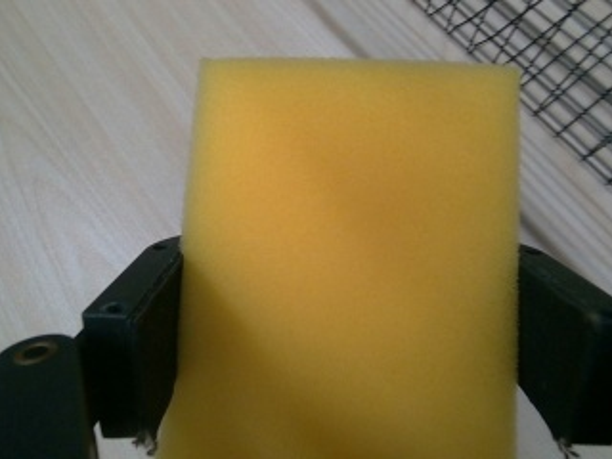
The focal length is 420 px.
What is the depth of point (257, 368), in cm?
8.1
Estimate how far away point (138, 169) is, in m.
0.188
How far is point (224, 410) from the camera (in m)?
0.082
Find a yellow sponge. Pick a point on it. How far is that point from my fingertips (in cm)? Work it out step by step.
Where the fingertips would meet: pixel (330, 253), depth ≈ 11.2 cm
Yellow sponge: pixel (350, 224), depth ≈ 8.0 cm
Forward = object depth - fingertip depth = 8.0 - 11.2 = -3.2 cm
Right of the fingertips ≈ 0.1 cm
Down from the fingertips ≈ -0.7 cm
Straight-line distance = sqrt(forward^2 + right^2 + down^2) = sqrt((-3.2)^2 + 0.1^2 + (-0.7)^2) = 3.3 cm
